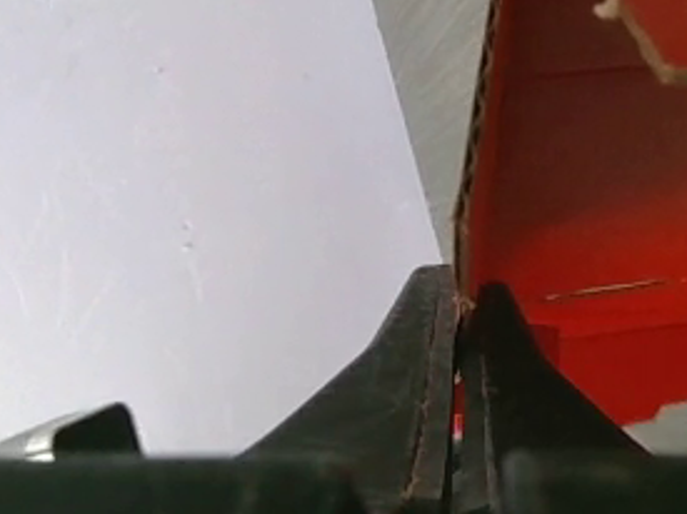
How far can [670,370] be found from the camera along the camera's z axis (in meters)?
0.229

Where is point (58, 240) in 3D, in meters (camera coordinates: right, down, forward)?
(-0.200, -0.013, 0.730)

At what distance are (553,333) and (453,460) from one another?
0.134 m

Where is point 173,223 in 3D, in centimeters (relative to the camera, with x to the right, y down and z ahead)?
(-12.1, -2.6, 73.3)

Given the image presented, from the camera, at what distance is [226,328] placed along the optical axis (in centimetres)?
73.6

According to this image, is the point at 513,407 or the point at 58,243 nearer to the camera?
the point at 513,407

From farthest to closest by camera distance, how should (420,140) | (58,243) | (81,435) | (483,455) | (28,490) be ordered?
(58,243)
(420,140)
(81,435)
(483,455)
(28,490)

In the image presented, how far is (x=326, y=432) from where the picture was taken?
0.292ft

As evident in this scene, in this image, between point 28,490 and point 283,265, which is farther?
point 283,265

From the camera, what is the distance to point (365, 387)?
0.101 metres

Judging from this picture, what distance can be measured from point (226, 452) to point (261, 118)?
0.245 m

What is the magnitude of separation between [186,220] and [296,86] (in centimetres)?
12.7

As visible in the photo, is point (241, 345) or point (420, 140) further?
point (241, 345)

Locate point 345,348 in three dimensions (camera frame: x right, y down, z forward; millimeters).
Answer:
(4, 67, 740)

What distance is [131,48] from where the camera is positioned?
2.387 feet

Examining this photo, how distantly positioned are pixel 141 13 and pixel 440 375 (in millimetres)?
671

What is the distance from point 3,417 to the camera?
28.81 inches

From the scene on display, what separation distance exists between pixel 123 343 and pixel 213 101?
186 mm

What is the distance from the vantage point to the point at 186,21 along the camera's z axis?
72.9cm

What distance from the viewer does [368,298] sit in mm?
740

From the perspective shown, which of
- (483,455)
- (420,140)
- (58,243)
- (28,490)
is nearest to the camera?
(28,490)

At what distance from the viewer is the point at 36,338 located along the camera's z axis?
28.79 inches

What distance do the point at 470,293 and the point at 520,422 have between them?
4.4cm
